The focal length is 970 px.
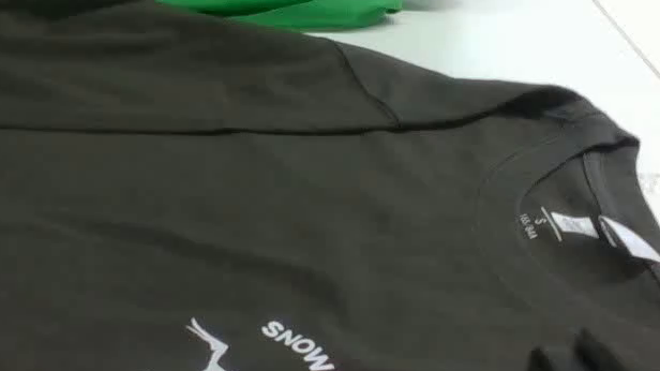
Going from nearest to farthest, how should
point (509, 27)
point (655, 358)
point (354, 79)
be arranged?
point (655, 358)
point (354, 79)
point (509, 27)

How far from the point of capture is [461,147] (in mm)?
522

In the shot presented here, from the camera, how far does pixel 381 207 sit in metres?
0.472

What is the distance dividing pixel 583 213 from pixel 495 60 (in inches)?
7.52

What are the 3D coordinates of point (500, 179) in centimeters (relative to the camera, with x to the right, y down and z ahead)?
(8.7, -0.3, 49.4)

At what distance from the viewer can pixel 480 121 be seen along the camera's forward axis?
0.545m

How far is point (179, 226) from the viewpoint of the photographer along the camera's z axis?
451mm

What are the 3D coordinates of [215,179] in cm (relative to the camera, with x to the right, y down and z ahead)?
(-5.7, -0.3, 48.7)

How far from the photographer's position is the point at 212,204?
468 mm

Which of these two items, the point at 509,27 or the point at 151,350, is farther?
the point at 509,27

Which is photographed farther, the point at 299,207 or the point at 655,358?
the point at 299,207

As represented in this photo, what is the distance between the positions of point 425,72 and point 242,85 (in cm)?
10.9

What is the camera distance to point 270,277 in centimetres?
42.4

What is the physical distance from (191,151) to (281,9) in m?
0.192

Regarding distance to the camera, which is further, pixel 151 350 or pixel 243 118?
pixel 243 118

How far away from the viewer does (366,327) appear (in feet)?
1.309

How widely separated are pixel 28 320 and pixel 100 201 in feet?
0.286

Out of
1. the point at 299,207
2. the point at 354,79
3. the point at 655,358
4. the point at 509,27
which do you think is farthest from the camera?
the point at 509,27

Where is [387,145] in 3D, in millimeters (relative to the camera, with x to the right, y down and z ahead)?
(31, -22, 520)

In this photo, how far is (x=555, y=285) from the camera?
16.69 inches

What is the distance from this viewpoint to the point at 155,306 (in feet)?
1.324

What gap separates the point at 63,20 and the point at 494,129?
286mm

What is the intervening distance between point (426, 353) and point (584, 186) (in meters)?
0.152
